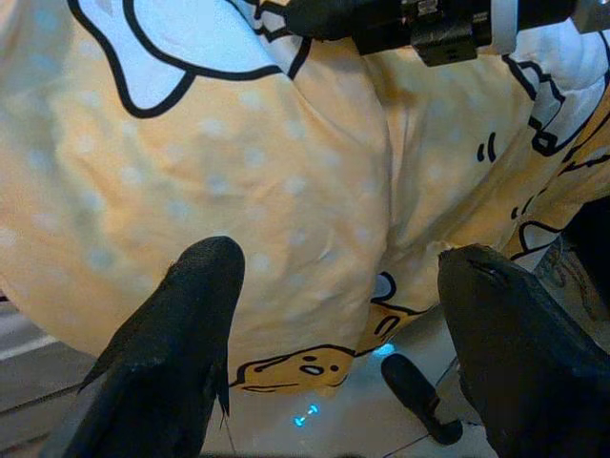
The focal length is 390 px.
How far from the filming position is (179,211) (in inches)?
8.39

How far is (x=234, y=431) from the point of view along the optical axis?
710 mm

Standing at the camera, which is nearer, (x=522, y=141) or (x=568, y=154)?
(x=522, y=141)

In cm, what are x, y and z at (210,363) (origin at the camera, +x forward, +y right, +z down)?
(7.5, -1.9, 2.6)

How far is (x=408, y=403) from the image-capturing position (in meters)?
0.767

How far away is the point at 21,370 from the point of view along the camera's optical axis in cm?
32.2

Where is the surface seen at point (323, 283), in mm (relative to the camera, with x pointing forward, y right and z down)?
(259, 10, 36)

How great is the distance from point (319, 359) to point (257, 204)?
16.1cm

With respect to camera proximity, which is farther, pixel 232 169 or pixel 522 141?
pixel 522 141

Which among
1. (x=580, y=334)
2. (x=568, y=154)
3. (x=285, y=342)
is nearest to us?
(x=580, y=334)

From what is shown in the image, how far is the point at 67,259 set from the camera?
0.670ft

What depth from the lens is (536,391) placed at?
0.210 feet

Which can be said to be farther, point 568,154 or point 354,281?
point 568,154

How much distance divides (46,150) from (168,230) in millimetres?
72

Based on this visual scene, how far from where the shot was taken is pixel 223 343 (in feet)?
0.274

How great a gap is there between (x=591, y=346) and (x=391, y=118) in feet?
0.694

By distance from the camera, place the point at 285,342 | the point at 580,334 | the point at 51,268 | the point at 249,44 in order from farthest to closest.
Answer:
the point at 285,342, the point at 249,44, the point at 51,268, the point at 580,334

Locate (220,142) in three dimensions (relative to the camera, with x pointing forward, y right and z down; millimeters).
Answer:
(217, -49, -49)

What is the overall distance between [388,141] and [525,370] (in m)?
0.201

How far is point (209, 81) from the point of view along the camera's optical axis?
222 mm

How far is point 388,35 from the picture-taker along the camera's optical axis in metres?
0.225

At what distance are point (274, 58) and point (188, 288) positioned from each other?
7.86 inches

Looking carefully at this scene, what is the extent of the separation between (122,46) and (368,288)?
0.217 metres
